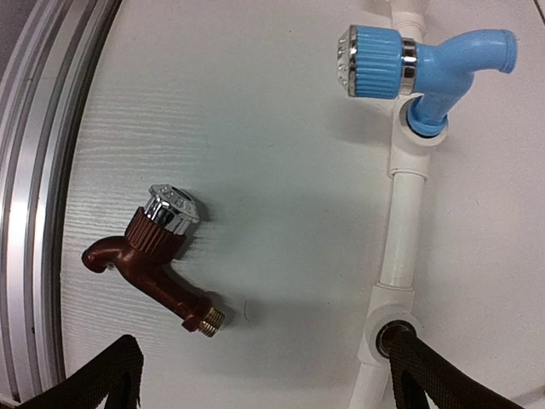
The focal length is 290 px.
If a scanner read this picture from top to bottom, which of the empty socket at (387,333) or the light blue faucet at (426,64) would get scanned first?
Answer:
the light blue faucet
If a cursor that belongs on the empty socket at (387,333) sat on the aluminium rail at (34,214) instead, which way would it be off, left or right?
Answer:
left
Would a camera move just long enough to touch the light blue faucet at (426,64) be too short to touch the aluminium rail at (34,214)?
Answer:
yes
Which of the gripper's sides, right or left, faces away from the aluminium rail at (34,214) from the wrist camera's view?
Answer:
right
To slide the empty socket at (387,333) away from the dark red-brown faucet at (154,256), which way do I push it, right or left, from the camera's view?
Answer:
right
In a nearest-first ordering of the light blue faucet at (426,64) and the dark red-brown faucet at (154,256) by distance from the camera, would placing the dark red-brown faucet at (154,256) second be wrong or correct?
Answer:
correct
